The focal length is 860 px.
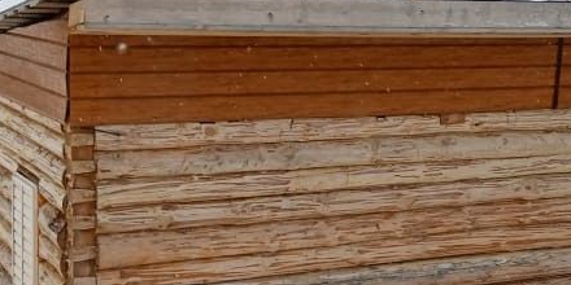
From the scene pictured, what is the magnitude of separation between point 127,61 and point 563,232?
459 centimetres

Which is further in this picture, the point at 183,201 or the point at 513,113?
the point at 513,113

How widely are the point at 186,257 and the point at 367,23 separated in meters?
2.32

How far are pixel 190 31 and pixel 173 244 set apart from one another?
5.81ft

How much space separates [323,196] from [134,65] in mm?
1978

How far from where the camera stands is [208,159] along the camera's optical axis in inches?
268

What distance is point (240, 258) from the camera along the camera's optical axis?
23.2 ft

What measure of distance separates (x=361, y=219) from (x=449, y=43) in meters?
1.73

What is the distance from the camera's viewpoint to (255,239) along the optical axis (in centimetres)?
708

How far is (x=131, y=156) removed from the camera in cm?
656

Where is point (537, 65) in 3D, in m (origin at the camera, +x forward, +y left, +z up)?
(8.05, -2.33, 0.71)

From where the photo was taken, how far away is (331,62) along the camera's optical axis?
7.16 meters

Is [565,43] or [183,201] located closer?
[183,201]

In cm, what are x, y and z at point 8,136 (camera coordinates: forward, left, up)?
(861, 279, 6)

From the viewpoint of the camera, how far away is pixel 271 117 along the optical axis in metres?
6.99

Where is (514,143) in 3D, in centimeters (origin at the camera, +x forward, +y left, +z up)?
(804, -212, -1)

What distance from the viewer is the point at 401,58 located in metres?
7.44

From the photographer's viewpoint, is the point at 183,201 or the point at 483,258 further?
the point at 483,258

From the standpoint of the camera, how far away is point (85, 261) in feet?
21.4

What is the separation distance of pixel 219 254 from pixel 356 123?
159 centimetres

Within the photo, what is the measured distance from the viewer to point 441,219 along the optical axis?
7.82 metres
